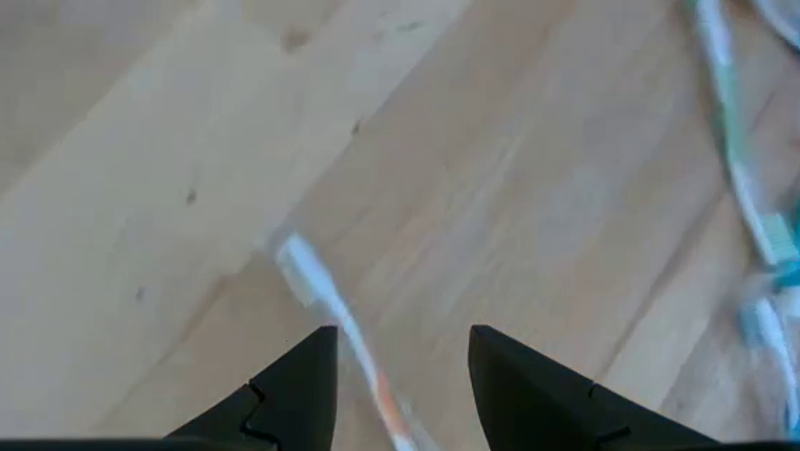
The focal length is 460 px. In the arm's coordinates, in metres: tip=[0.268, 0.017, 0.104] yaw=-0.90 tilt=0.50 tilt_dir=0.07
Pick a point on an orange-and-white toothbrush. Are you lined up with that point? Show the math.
Orange-and-white toothbrush: pixel (326, 302)
Going straight down, the gripper lands at: (312, 316)
Offset right in the image: about 0.005 m
Offset up in the image: about 0.006 m
Image right, in the arm's axes = (cos(yaw), sin(yaw)) = (cos(-0.90), sin(-0.90)) = (0.622, -0.783)
Image up, in the arm's axes = (-sin(yaw), cos(yaw)) = (0.783, 0.622)
Move = offset right * image right + offset up * image up = 0.005 * (0.622, -0.783) + 0.006 * (0.783, 0.622) = (0.008, 0.000) m
New position = tip + move = (0.268, 0.017) + (0.008, 0.000) = (0.276, 0.017) m
Distance to move = sqrt(0.008^2 + 0.000^2) = 0.008 m
Lined up (within 0.02 m)? 0.008 < 0.02, so yes
